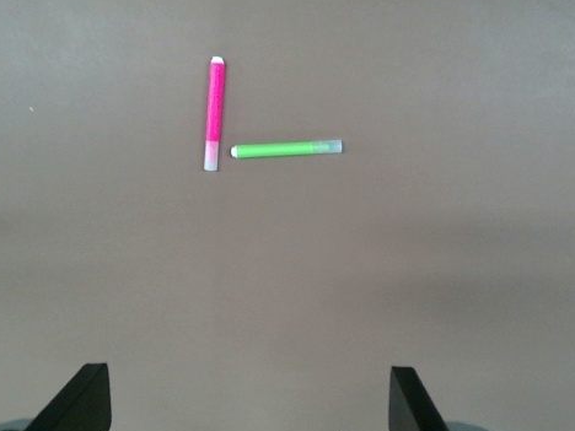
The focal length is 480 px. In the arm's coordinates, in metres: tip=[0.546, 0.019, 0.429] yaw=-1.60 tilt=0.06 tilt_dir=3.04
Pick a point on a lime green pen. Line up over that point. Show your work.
Lime green pen: pixel (315, 147)
Going straight down, the gripper lands at: (276, 192)
Error right in the image ≈ 0.048 m
Error up in the image ≈ 0.054 m
Image right, in the arm's axes = (cos(yaw), sin(yaw)) = (cos(-1.60), sin(-1.60)) = (-0.029, -1.000)
Image up, in the arm's axes = (-sin(yaw), cos(yaw)) = (1.000, -0.029)
Move = error right * image right + error up * image up = 0.048 * (-0.029, -1.000) + 0.054 * (1.000, -0.029) = (0.053, -0.050) m
Goal = tip + move = (0.546, 0.019) + (0.053, -0.050) = (0.599, -0.031) m
Length of the move = sqrt(0.053^2 + (-0.050)^2) = 0.073 m
Lined up before the move (within 0.02 m)? 0.073 >= 0.02, so no
